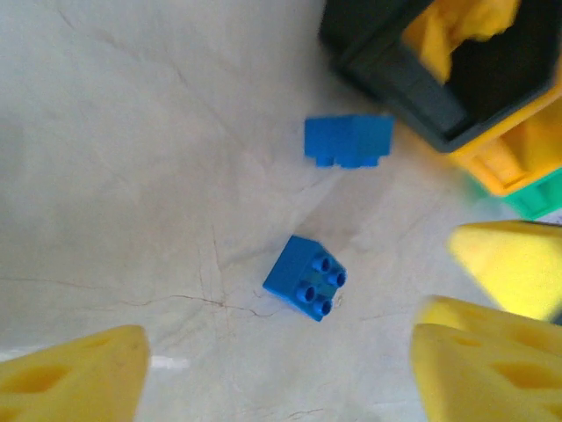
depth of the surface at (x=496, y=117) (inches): 7.5
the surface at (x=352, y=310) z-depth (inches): 9.0
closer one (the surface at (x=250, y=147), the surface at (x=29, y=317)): surface at (x=29, y=317)
